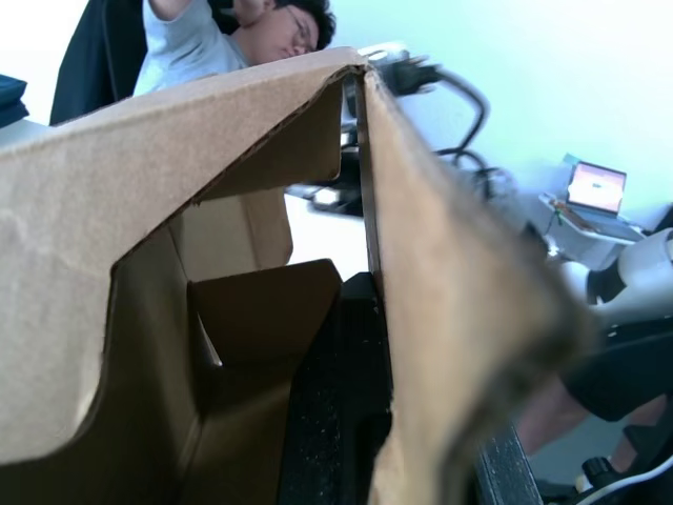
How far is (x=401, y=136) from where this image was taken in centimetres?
6.2

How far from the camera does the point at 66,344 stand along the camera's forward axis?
0.067 meters

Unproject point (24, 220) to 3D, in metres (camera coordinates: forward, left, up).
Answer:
(0.066, 0.050, 0.004)

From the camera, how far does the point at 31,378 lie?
68 millimetres

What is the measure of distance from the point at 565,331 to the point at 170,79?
3.080ft

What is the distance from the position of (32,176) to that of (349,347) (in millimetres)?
57

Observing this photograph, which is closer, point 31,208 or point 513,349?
point 513,349

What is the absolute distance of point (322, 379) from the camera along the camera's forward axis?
0.210 feet

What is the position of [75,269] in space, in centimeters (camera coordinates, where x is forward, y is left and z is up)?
(6.6, 4.2, -0.3)

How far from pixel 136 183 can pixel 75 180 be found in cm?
1.0

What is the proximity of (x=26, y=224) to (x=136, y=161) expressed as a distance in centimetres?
2.2

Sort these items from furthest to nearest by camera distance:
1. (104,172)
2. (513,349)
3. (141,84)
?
(141,84)
(104,172)
(513,349)

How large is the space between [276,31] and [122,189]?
1.004 meters

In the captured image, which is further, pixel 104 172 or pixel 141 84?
pixel 141 84

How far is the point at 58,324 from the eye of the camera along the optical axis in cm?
6.7

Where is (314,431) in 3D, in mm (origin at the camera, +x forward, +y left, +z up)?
(60, 3, -27)

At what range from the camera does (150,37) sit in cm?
80.4

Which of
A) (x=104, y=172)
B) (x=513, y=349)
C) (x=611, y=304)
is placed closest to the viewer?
(x=513, y=349)

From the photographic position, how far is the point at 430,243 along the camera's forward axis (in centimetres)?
5.4

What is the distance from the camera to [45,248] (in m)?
0.066

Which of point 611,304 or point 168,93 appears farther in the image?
point 611,304

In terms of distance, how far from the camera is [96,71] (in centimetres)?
85.5
